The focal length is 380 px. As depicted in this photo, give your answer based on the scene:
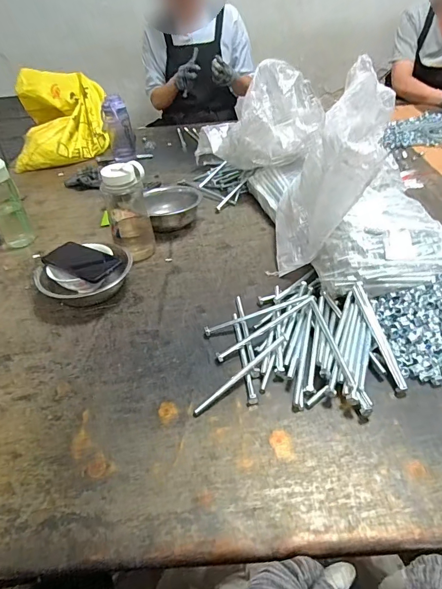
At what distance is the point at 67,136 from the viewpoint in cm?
130.8

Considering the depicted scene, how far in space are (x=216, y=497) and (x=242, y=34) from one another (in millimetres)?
1794

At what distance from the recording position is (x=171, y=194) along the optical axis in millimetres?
974

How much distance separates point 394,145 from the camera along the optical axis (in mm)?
1233

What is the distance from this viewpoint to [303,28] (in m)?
2.197

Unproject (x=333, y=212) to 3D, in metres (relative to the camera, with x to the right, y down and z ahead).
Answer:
(0.197, -0.144, 0.672)

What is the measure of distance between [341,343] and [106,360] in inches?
15.28

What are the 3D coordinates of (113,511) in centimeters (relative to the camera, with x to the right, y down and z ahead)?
(-13.2, 26.5, 46.9)

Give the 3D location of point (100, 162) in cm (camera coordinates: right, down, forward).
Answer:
(-41.6, -45.9, 133.2)

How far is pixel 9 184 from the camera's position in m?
0.875

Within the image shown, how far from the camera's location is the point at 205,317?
0.721 meters

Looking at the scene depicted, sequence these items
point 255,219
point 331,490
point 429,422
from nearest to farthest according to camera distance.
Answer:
point 331,490
point 429,422
point 255,219

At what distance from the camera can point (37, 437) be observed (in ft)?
1.808

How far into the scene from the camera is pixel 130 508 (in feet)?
1.538

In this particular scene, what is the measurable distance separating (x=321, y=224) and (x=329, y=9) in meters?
2.042

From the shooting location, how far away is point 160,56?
5.491ft

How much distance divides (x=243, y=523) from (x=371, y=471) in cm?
17.2

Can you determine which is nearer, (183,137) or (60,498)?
(60,498)

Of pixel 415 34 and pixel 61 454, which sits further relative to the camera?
pixel 415 34

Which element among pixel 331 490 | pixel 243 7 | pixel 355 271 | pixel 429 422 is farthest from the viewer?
pixel 243 7

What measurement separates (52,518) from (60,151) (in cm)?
117.2

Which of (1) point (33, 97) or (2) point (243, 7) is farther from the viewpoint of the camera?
(2) point (243, 7)

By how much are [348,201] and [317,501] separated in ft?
1.501
